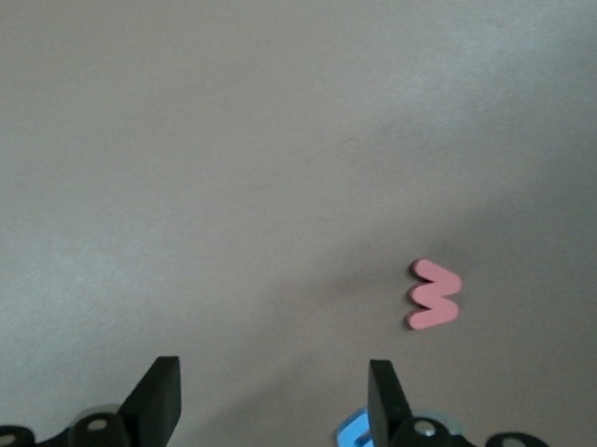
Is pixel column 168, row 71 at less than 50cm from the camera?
Yes
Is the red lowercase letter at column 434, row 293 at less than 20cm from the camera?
No
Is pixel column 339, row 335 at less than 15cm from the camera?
No
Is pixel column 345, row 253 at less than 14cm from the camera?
No
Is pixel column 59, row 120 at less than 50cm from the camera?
Yes
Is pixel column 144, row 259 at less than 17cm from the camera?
No
